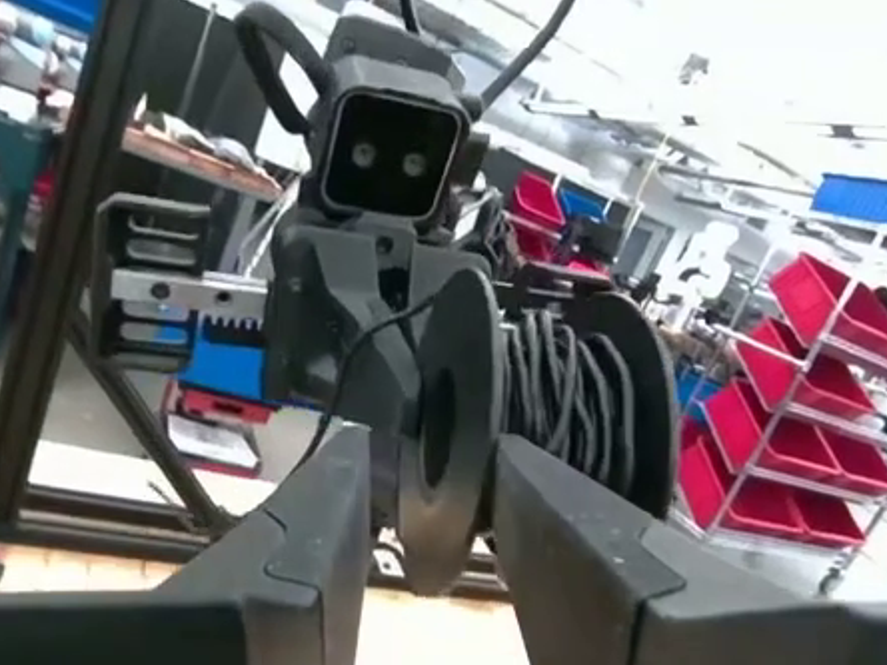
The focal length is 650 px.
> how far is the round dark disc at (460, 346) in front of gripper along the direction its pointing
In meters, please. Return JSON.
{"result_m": 0.022}
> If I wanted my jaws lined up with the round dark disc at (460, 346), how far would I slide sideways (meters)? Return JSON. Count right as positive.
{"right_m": 0.006}
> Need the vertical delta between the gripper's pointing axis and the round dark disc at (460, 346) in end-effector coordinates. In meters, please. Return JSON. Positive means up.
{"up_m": 0.012}
